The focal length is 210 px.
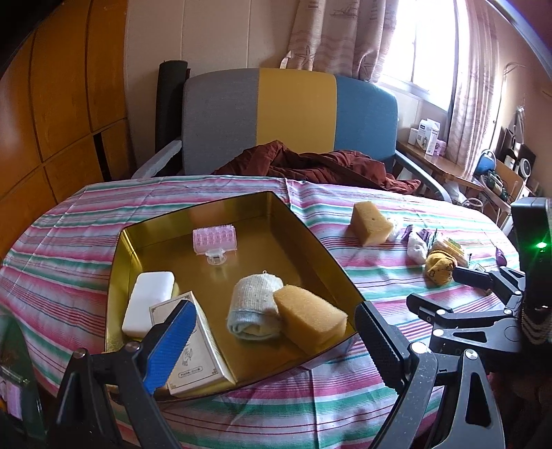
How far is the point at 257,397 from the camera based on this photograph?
0.169m

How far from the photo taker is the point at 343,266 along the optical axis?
1.013 feet

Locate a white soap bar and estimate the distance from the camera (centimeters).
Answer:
(148, 299), 22.4 centimeters

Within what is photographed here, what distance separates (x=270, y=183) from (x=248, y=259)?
0.255m

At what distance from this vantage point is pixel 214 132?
88.7 centimetres

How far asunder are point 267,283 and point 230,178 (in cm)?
37.4

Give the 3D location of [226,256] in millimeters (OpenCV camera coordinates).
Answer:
(-73, 23, 318)

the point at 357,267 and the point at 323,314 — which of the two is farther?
the point at 357,267

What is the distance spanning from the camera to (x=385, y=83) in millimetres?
945

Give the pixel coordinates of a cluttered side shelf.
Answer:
(483, 180)

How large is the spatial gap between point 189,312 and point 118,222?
16.02 inches

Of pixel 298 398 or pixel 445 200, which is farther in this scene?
pixel 445 200

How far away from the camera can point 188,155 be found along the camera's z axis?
93.5 cm

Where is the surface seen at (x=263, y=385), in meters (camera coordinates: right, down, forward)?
(-0.011, 0.146, 0.179)

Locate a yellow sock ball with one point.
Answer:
(440, 271)

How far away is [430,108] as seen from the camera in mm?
1006

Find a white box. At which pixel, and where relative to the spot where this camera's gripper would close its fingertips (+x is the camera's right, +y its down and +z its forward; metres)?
[196, 345], offset (-0.066, 0.054, 0.026)

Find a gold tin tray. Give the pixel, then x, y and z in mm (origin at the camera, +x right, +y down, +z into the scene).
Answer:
(310,238), at (49, -4, 289)

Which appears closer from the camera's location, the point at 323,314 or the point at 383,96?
the point at 323,314

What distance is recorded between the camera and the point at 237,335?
203 mm

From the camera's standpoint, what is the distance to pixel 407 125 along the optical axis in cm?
112.1

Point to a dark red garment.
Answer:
(310, 166)

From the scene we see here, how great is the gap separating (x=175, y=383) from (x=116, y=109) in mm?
1425
